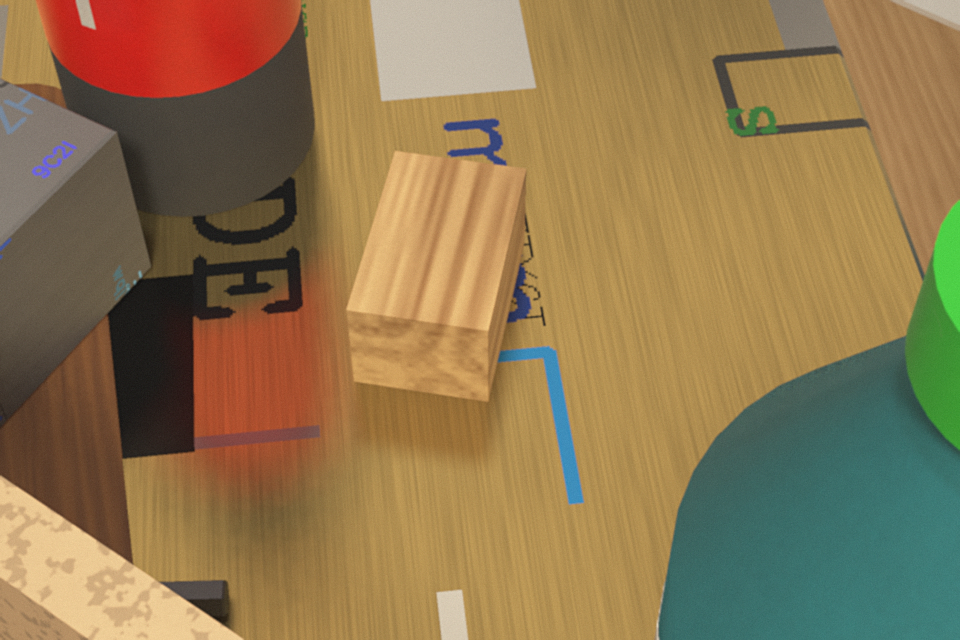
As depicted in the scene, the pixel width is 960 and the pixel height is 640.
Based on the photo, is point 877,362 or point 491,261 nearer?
point 877,362

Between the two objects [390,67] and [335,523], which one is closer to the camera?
[335,523]

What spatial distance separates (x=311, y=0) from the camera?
1.463 ft

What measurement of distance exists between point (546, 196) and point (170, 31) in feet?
0.34

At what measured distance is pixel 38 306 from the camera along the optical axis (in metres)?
0.35

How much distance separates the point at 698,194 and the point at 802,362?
55mm

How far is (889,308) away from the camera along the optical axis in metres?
0.38

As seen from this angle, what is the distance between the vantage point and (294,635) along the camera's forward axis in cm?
32.7

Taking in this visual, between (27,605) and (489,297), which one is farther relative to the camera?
(489,297)

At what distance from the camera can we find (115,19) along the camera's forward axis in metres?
0.35

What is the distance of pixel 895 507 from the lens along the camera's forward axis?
162mm

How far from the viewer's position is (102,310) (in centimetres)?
37.5

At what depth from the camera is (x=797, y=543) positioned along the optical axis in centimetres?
17.2

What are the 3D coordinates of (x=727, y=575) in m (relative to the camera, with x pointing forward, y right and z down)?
(0.181, 0.028, 0.028)

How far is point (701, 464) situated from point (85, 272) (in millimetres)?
201

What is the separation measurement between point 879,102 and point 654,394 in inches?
50.63

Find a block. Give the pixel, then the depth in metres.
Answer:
(438,276), 0.351 metres

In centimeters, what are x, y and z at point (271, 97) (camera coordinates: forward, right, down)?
(38.1, -4.9, -5.2)
